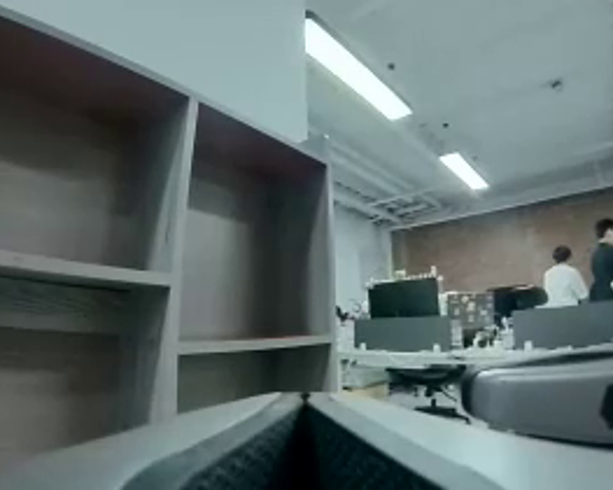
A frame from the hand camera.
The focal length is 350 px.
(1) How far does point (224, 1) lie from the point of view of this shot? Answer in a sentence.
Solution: Its depth is about 2.0 ft.
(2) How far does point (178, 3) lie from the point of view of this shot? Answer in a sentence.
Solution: Its depth is about 1.8 ft.
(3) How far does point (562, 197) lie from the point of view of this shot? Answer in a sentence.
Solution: Its depth is about 13.1 ft.
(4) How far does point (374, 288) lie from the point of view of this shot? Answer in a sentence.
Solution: Its depth is about 8.9 ft.
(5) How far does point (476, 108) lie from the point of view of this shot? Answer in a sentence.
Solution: Its depth is about 9.6 ft.
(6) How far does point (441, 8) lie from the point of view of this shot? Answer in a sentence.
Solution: Its depth is about 6.3 ft.
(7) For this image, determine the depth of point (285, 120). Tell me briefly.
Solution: 2.3 ft from the camera.
